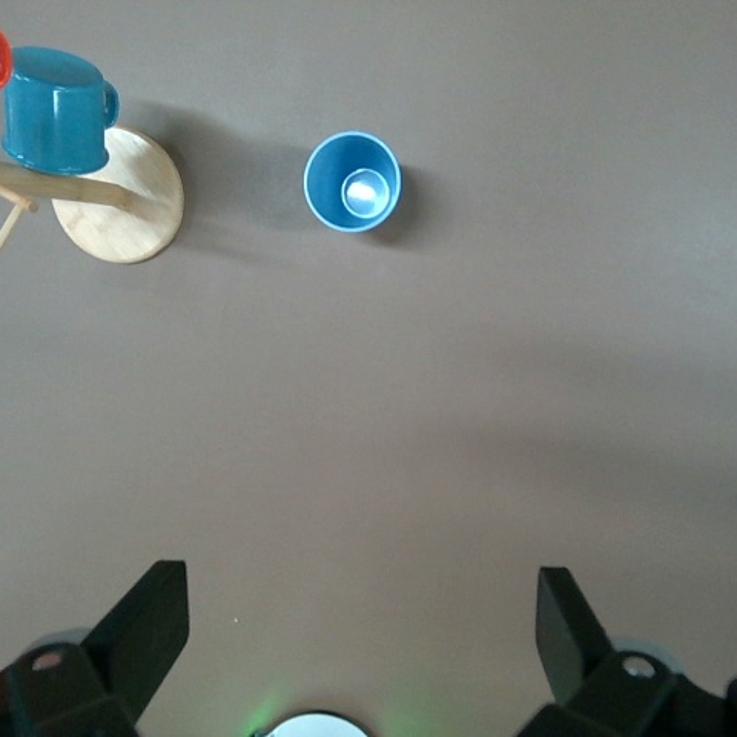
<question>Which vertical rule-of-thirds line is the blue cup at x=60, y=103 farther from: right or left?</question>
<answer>right</answer>
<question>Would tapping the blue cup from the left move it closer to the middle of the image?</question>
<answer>yes</answer>
